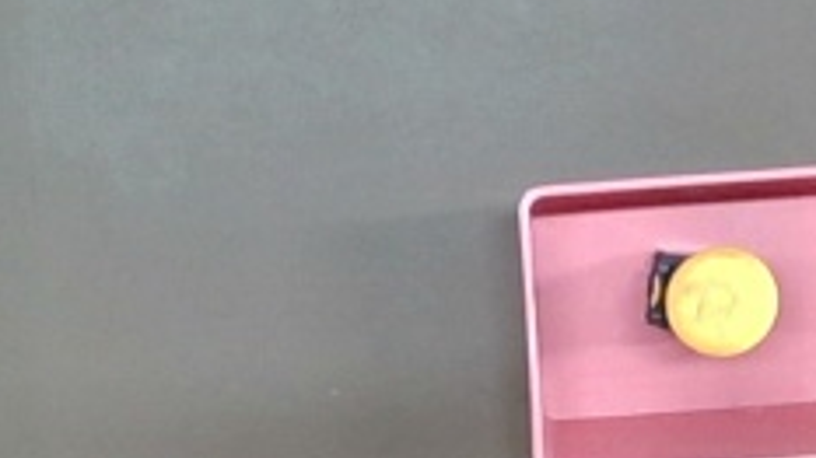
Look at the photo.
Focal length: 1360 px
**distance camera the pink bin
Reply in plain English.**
Roughly 56.9 cm from the viewpoint.

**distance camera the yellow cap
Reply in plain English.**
Roughly 47.9 cm from the viewpoint.

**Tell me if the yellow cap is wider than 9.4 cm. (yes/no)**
no

